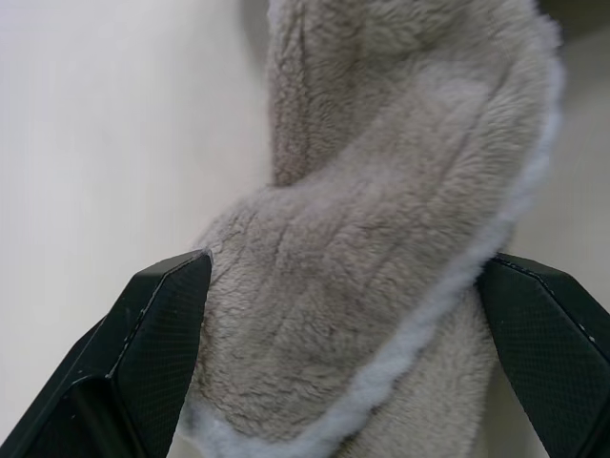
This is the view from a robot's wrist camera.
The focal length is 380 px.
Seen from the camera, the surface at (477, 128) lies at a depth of 0.08 meters.
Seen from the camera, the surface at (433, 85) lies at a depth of 0.08 meters.
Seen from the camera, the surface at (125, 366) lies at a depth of 0.06 meters.
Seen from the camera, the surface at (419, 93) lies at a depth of 0.08 meters.
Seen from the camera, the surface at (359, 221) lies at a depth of 0.08 meters.
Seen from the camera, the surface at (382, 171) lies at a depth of 0.08 meters.
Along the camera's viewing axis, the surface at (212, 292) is 0.10 meters out.
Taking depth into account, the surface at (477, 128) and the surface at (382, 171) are 0.02 meters apart.
